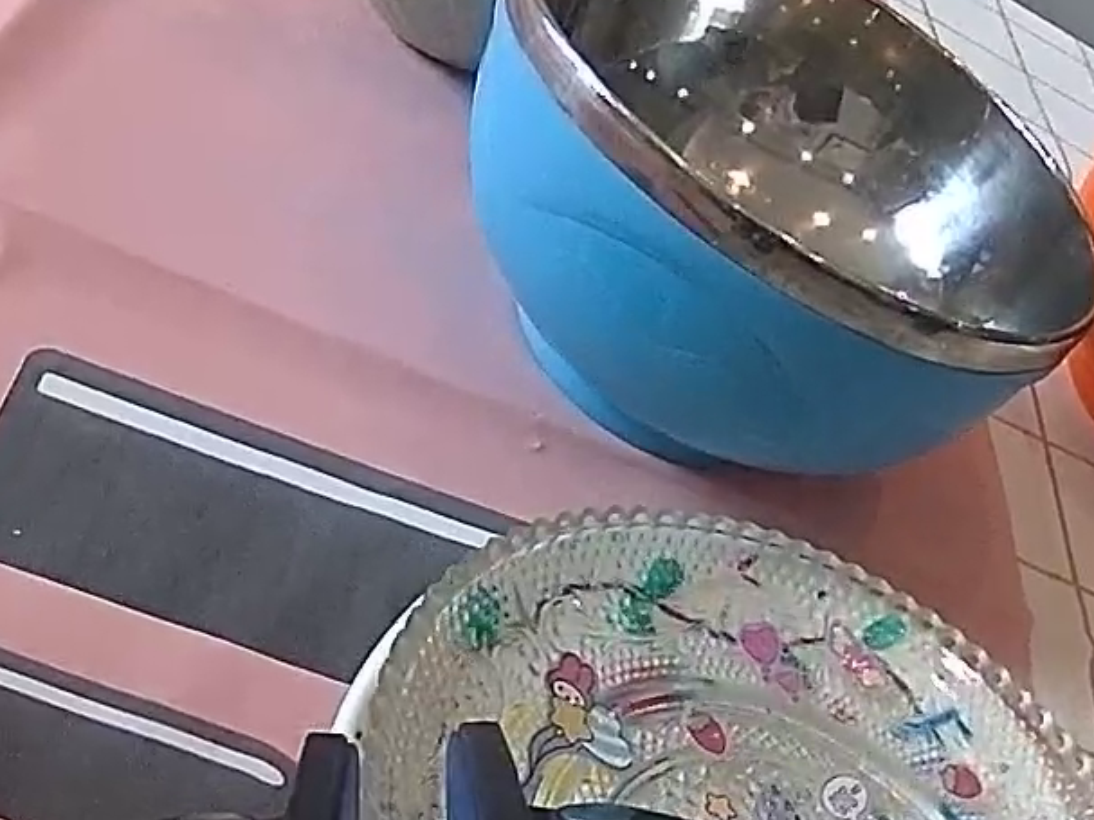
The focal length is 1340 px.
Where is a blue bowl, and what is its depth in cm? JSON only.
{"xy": [775, 323], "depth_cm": 19.8}
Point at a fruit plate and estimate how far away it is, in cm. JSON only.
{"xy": [685, 665], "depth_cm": 21.6}
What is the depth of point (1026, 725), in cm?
22.6
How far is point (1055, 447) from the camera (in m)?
0.32
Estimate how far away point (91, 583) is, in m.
0.20
